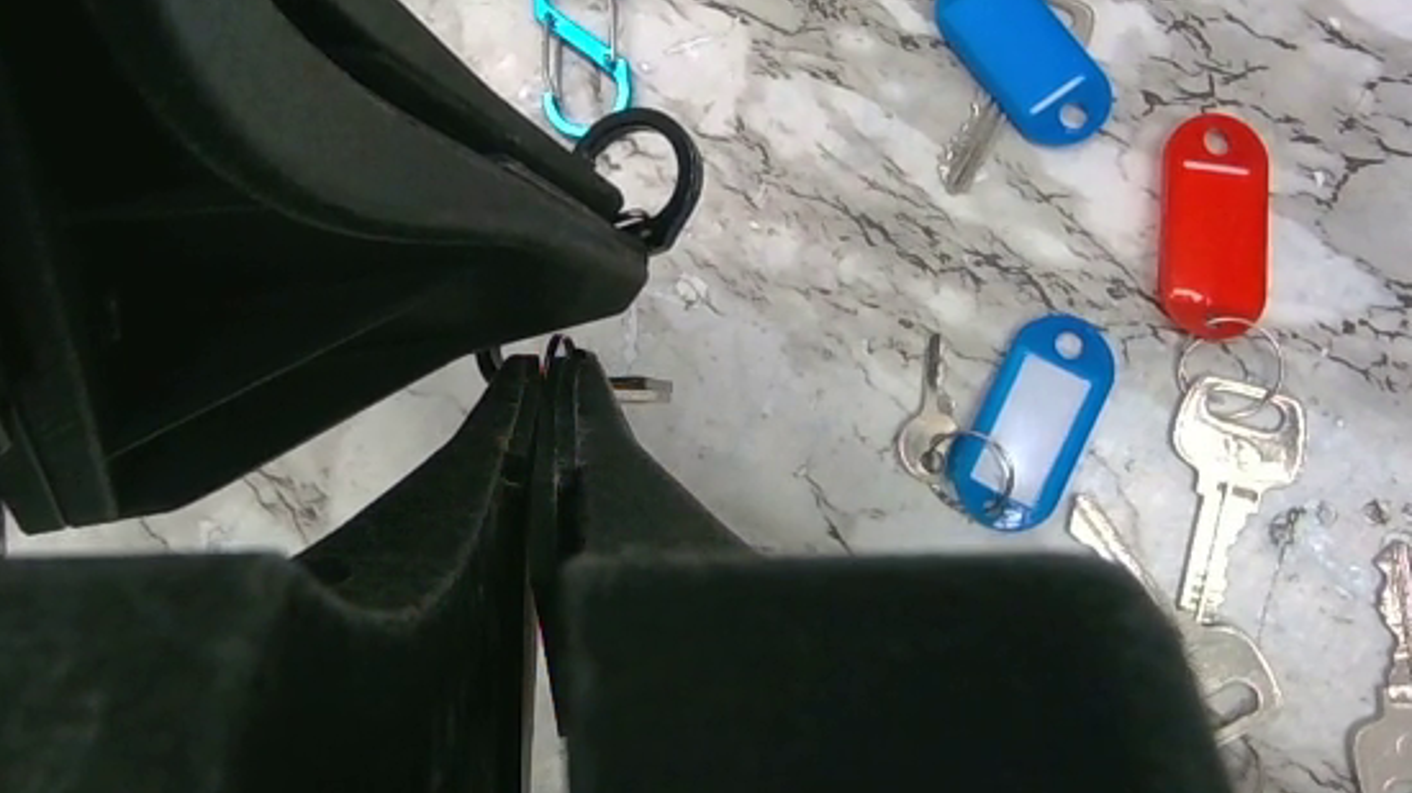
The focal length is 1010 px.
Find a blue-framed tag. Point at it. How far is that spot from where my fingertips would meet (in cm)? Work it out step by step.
Where the fingertips would meet: pixel (548, 375), depth ≈ 14.9 cm
Blue-framed tag: pixel (1015, 458), depth ≈ 21.3 cm
Forward = object depth - fingertip depth = 21.3 - 14.9 = 6.4 cm
Right of the fingertips ≈ 9.6 cm
Down from the fingertips ≈ 2.6 cm
Total distance = √(forward² + right² + down²) = √(6.4² + 9.6² + 2.6²) = 11.8 cm
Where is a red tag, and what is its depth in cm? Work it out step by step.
Pixel: (1215, 162)
Edge pixels: (1211, 337), (1217, 114)
Apparent size = √((1217 - 1211)² + (337 - 114)²) = 223 px
True size ≈ 4.8 cm
Distance = focal length · true size / apparent size = 1010 · 4.8 / 223 = 21.7 cm
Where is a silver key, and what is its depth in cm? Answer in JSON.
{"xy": [1238, 463], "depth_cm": 20.7}
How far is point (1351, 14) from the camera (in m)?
0.218
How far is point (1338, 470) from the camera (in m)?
0.203
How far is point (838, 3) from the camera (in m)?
0.245
